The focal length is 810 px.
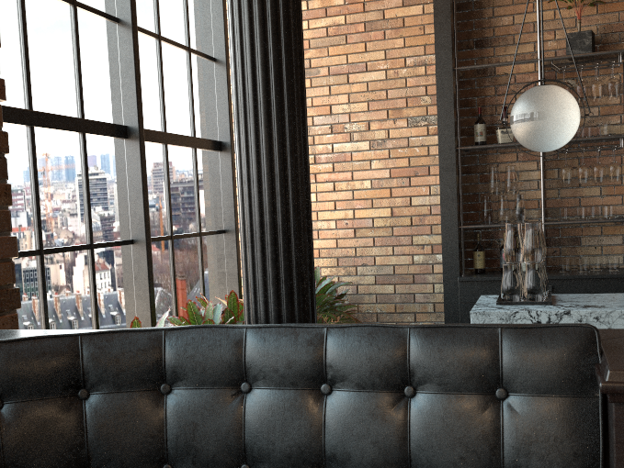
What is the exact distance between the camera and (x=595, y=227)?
6145 mm

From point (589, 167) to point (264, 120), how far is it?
423 cm

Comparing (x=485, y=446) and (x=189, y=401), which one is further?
(x=189, y=401)

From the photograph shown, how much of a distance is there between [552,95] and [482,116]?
7.23ft

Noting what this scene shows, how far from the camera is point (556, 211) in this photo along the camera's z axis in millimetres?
6220

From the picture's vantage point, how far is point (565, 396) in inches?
61.1

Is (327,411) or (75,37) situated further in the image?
(75,37)

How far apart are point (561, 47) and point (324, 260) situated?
7.62ft

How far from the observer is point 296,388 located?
1698mm

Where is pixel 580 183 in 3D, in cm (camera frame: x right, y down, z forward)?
(197, -36, 617)

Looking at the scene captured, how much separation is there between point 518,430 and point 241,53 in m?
1.20

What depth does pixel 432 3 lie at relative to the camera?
19.7ft

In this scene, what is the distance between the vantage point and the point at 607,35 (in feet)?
19.9

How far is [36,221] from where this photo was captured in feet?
10.6

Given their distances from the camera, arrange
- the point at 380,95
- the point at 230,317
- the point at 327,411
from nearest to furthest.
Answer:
the point at 327,411 < the point at 230,317 < the point at 380,95

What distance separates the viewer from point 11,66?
123 inches

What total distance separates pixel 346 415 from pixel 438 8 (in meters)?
4.82

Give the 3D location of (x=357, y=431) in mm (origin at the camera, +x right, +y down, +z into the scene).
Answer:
(91, 401, 1642)

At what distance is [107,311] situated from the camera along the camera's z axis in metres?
3.73

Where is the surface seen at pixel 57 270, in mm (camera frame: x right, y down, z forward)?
(-1068, 151, 3354)

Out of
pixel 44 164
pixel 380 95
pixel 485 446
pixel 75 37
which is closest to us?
pixel 485 446

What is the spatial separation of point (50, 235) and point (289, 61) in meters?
1.60

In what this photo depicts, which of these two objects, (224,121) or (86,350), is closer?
(86,350)
